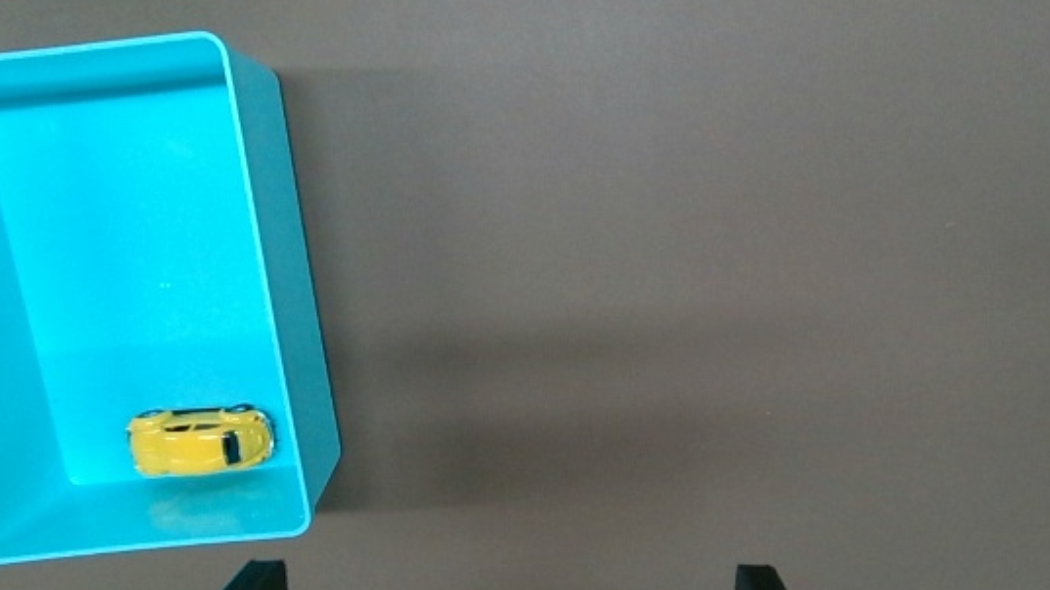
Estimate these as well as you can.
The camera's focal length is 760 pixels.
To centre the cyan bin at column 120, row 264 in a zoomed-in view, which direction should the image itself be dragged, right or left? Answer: Right
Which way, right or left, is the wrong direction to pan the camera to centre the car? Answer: Right
